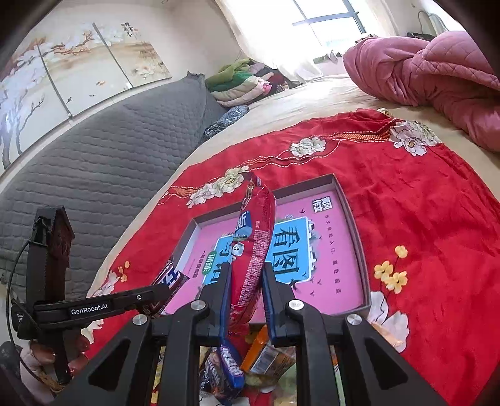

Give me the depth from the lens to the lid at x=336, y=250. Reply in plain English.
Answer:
I'd say 219 millimetres.
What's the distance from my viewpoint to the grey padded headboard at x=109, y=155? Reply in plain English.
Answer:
694 millimetres, roughly.
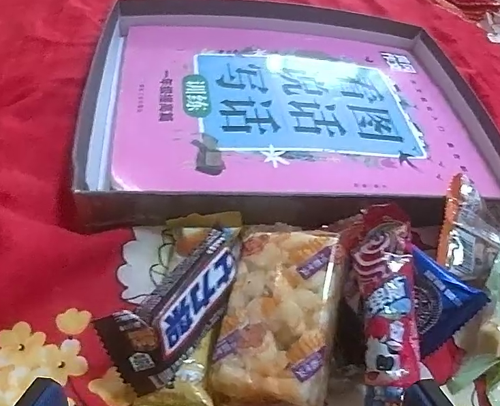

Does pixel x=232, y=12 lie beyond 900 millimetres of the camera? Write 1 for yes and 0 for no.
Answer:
0
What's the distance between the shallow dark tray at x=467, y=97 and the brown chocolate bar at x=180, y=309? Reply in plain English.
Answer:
They're about 312 millimetres apart.
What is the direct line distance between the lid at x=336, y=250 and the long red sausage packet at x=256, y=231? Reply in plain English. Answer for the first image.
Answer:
Estimated: 149 millimetres.
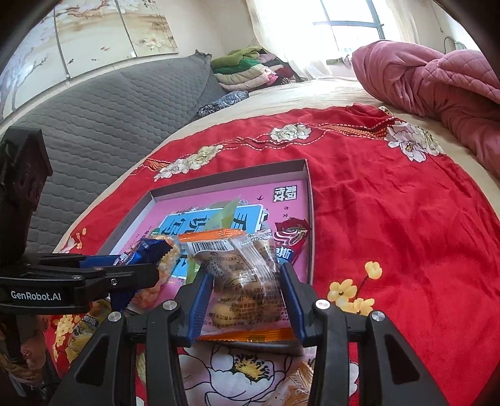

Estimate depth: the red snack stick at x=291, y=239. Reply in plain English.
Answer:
157 millimetres from the camera.
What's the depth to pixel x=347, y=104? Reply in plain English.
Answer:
About 516 millimetres from the camera.
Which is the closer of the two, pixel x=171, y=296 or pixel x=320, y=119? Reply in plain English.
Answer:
Pixel x=171, y=296 is closer.
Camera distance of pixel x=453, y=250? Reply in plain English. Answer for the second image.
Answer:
Maybe 213 millimetres.
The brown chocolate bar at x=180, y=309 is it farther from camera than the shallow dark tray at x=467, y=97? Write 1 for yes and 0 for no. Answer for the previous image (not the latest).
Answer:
0
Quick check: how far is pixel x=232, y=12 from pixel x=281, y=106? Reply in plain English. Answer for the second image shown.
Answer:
Around 124 millimetres.
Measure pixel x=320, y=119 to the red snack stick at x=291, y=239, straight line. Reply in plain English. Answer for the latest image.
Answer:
About 381 millimetres apart.
